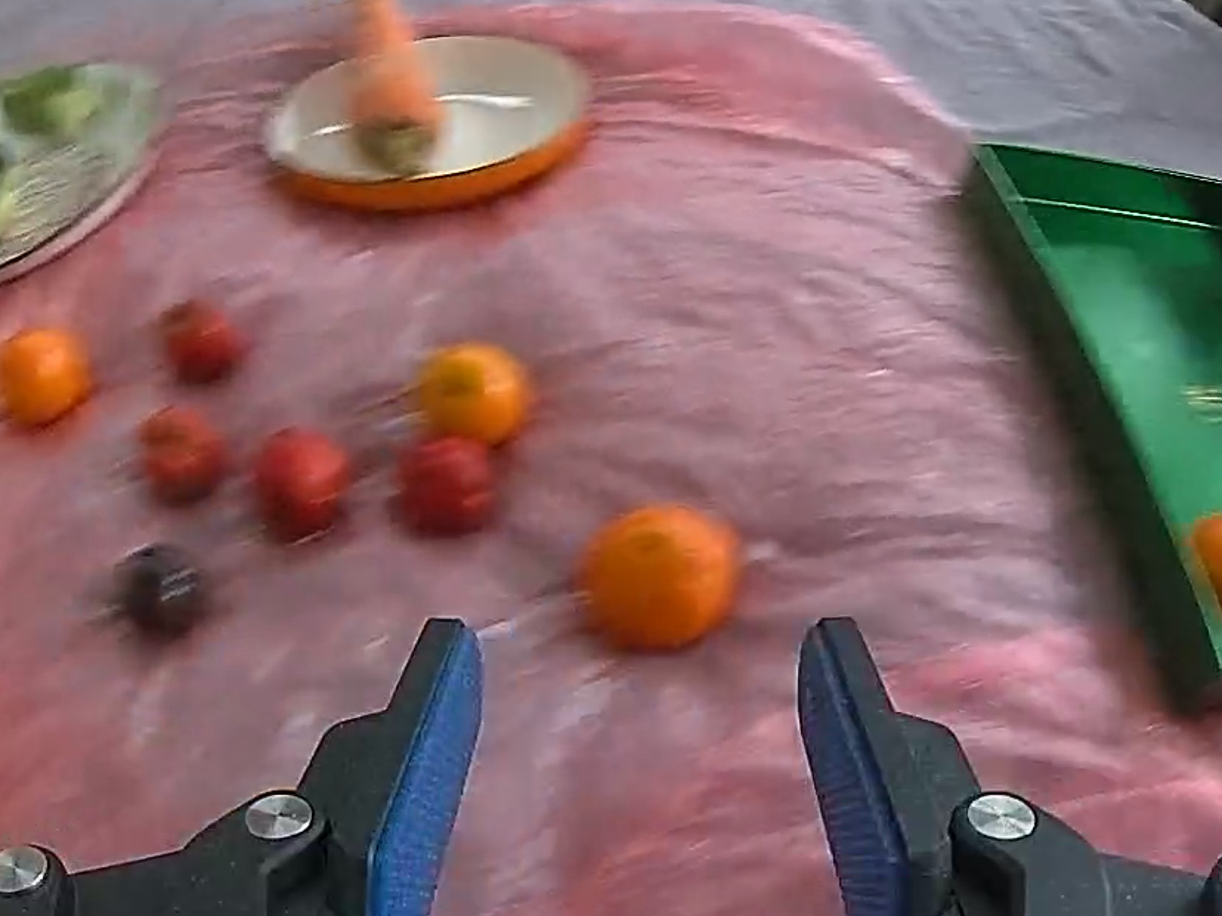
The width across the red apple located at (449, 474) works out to 3.1 cm.
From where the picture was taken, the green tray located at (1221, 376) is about 36.9 cm away.
